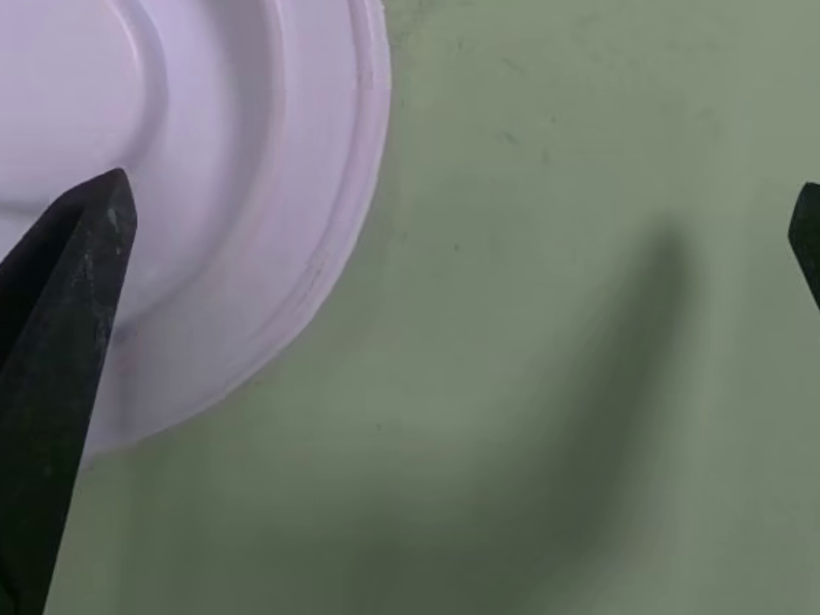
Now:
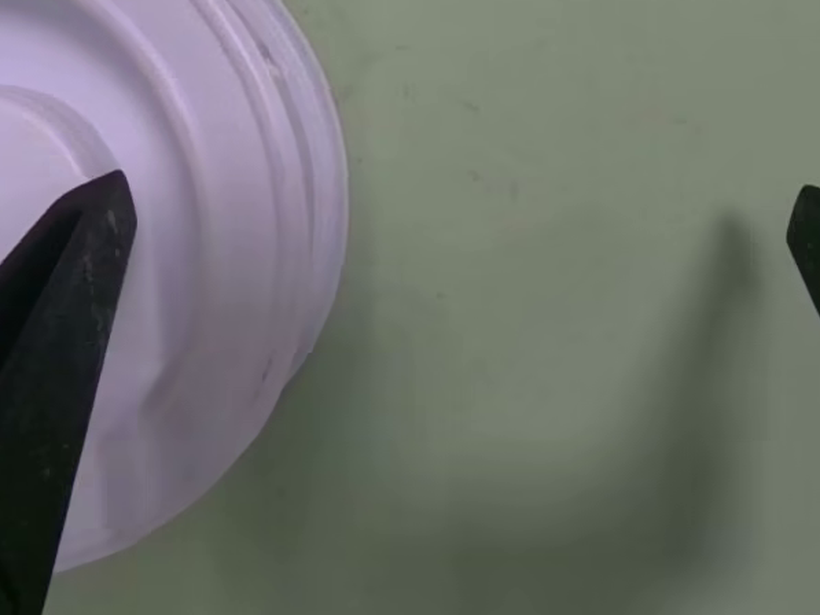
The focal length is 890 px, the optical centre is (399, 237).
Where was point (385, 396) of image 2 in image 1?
[385, 344]
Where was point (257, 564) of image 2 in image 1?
[220, 506]
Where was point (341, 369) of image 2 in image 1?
[345, 312]
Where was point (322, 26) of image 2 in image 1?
out of view
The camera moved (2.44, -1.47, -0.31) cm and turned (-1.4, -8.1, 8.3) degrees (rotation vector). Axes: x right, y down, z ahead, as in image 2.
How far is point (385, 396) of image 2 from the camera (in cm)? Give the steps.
Same point in image 1: (385, 344)
Lens distortion: small
With the camera's turn undone = (385, 344) rotated by (1.4, 8.1, -8.3) degrees = (525, 315)
Disparity in x = 525 − 385 = 140 px
Pixels from centre = 525 − 399 = 126 px
Depth = (focal length × move right − pixels from centre × move ahead) / disparity = (890 × 2.44 − 126 × (-0.31)) / 140 = (2171.6 − (-39.06)) / 140 = 2210.66 / 140 = 15.8 cm
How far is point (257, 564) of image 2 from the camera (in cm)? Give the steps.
Same point in image 1: (220, 506)
Lens distortion: small
With the camera's turn undone = (220, 506) rotated by (1.4, 8.1, -8.3) degrees = (386, 492)
Disparity in x = 386 − 257 = 129 px
Pixels from centre = 386 − 399 = -13 px
Depth = (focal length × move right − pixels from centre × move ahead) / disparity = (890 × 2.44 − (-13) × (-0.31)) / 129 = (2171.6 − 4.03) / 129 = 2167.57 / 129 = 16.8 cm
